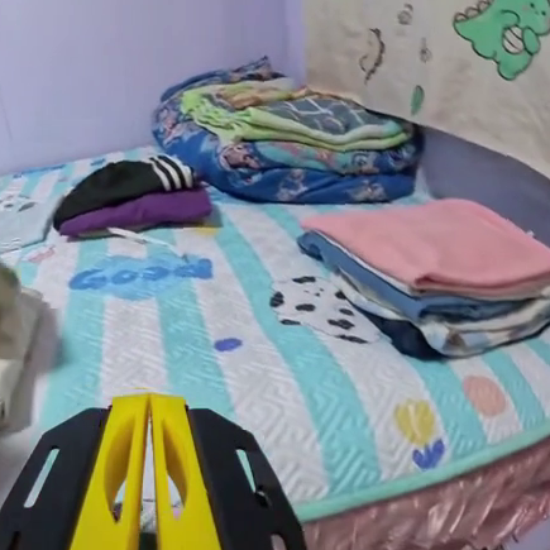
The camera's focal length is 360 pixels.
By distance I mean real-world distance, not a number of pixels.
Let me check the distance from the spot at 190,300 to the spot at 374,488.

356 mm

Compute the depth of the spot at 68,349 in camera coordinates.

392 mm

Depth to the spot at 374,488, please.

323 mm

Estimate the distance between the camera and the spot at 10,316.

360 mm

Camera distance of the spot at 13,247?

663 mm

